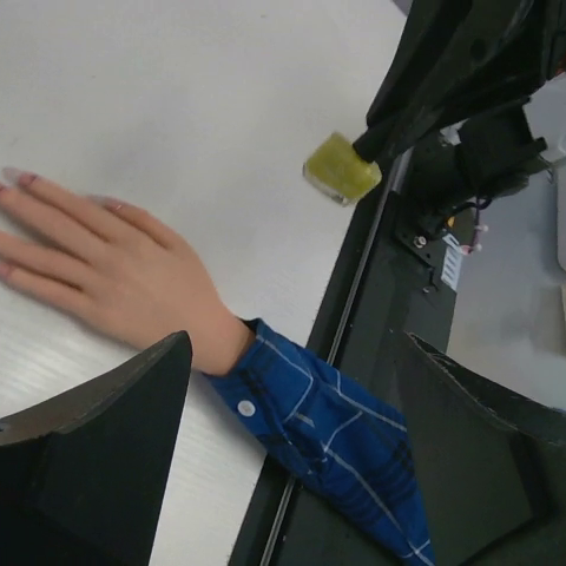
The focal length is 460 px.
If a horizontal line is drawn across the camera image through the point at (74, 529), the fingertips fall above it.
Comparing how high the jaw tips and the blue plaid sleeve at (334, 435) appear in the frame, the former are higher.
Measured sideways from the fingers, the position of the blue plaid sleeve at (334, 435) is 31 mm to the right.
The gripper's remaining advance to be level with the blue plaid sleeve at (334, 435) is 58 mm.
